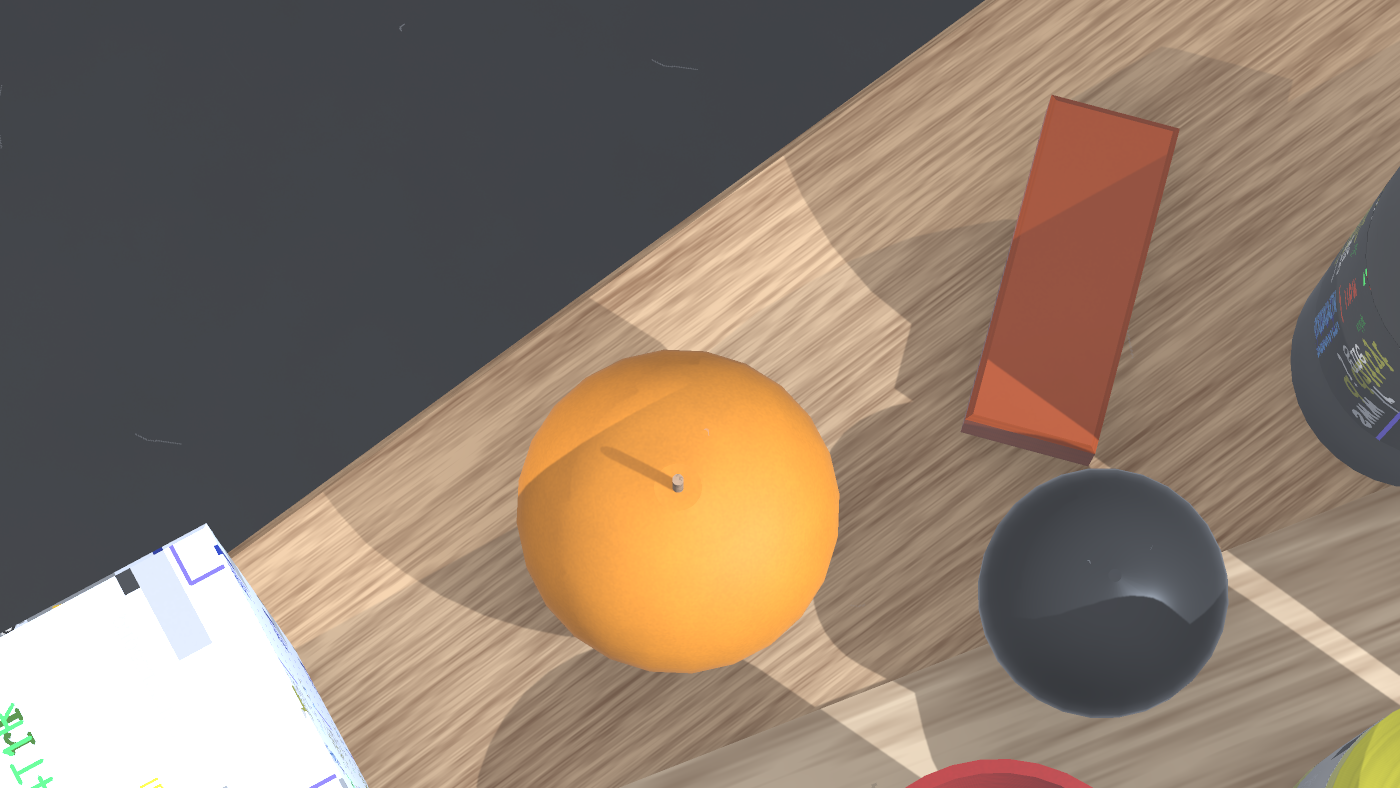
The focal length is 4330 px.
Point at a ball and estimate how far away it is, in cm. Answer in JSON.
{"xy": [1102, 593], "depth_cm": 95.7}
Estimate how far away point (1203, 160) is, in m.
1.035
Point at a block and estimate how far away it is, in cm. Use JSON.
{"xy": [1070, 280], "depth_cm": 100.9}
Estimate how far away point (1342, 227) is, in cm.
103.2
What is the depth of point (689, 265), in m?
1.029
